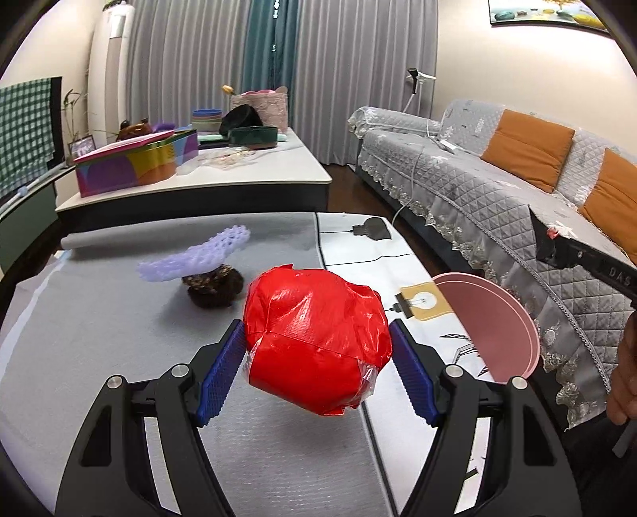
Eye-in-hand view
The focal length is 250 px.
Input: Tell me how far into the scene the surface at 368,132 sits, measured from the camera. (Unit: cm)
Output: 149.3
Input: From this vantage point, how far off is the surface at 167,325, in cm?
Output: 23.7
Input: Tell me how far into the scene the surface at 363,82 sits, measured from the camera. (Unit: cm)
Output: 177.2
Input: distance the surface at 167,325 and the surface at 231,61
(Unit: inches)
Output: 86.4
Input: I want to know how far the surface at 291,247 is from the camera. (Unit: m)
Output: 0.375
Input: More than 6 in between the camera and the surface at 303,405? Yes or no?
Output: no
